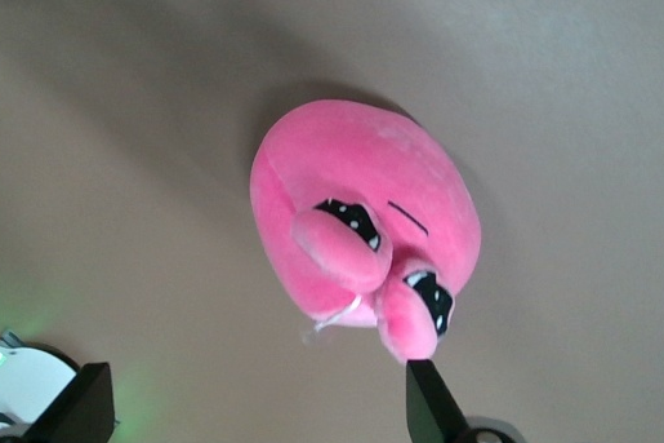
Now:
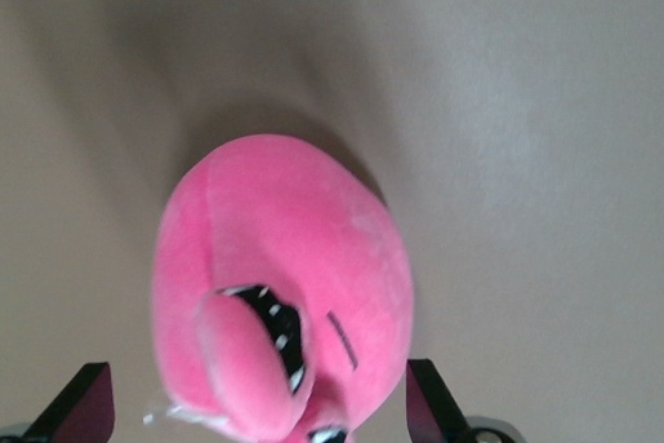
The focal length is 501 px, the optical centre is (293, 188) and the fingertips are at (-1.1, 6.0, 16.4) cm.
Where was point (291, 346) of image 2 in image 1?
[364, 226]
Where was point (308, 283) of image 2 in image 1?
[364, 187]
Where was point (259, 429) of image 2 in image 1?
[359, 278]
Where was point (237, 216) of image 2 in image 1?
[296, 167]
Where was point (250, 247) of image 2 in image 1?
[313, 182]
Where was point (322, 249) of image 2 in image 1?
[364, 161]
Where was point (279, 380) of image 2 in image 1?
[359, 243]
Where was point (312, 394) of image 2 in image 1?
[395, 254]
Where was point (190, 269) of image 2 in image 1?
[281, 218]
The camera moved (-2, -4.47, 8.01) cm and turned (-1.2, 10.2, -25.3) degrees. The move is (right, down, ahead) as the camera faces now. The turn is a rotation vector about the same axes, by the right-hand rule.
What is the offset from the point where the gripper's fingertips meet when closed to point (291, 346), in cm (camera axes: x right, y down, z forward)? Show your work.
Match in image 1: (364, 226)
Lens distortion: small
Without the rotation = (364, 226) rotated by (1.2, -10.2, 25.3) degrees = (257, 223)
Shift in y = 223 − 346 = -123 px
Pixels from centre = 223 − 188 = 35 px
Depth = (focal length × move down − pixels from centre × move ahead) ÷ shift = (501 × (-4.47) − 35 × 8.01) ÷ (-123) = (-2239.47 − 280.35) ÷ (-123) = -2519.82 ÷ (-123) = 20.5 cm
Right of the camera = (x − centre x) × depth ÷ focal length = (291 − 293) × 20.5 ÷ 501 = -0.1 cm
Down from the camera = (y − centre y) × depth ÷ focal length = (346 − 188) × 20.5 ÷ 501 = 6.5 cm
From the fingertips = (right, down, depth) − fingertips = (-0.1, 6.5, 20.5) − (-1.1, 6.0, 16.4) = (1.0, 0.5, 4.1) cm
Between the fingers? no
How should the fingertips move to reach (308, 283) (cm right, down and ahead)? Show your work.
Match in image 1: (364, 187)
Lens distortion: small
Without the rotation = (364, 187) rotated by (1.2, -10.2, 25.3) degrees = (273, 188)
Shift in y = 188 − 283 = -95 px
Pixels from centre = 188 − 188 = 0 px
Depth = (focal length × move down − pixels from centre × move ahead) ÷ shift = (501 × (-4.47) − 0 × 8.01) ÷ (-95) = (-2239.47 − 0) ÷ (-95) = -2239.47 ÷ (-95) = 23.6 cm
Right of the camera = (x − centre x) × depth ÷ focal length = (308 − 293) × 23.6 ÷ 501 = 0.7 cm
Down from the camera = (y − centre y) × depth ÷ focal length = (283 − 188) × 23.6 ÷ 501 = 4.5 cm
From the fingertips = (right, down, depth) − fingertips = (0.7, 4.5, 23.6) − (-1.1, 6.0, 16.4) = (1.8, -1.5, 7.2) cm
Between the fingers? no
